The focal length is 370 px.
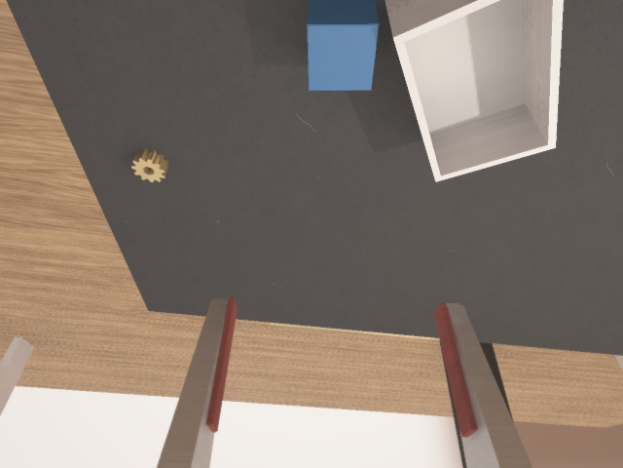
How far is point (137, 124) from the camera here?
0.345 meters

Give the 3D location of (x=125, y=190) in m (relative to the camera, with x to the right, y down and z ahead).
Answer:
(-0.213, -0.049, 0.418)

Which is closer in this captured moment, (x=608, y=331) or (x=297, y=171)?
(x=297, y=171)

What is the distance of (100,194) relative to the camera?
0.425 metres

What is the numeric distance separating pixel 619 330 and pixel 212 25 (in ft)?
2.714

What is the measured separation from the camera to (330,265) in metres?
0.531

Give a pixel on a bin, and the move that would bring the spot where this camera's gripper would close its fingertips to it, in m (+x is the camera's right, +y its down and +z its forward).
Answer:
(480,77), offset (0.128, -0.149, 0.176)

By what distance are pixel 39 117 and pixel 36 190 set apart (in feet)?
1.342

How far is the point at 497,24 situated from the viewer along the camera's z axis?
263 mm

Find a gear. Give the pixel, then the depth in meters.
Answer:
[150, 166], 0.367 meters

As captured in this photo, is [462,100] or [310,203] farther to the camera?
[310,203]

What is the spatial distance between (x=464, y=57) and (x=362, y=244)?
25.8 cm

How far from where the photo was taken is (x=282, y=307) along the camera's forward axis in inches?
25.41

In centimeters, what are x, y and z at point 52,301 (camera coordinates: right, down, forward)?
(-161.0, 42.0, 227.3)

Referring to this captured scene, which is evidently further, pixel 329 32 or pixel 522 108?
pixel 522 108

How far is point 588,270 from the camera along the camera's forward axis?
20.47 inches

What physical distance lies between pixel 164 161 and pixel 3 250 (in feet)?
6.572

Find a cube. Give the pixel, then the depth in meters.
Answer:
[342,44], 0.236 meters

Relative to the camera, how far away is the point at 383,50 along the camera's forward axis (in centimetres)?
28.3

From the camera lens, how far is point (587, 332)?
0.690 meters
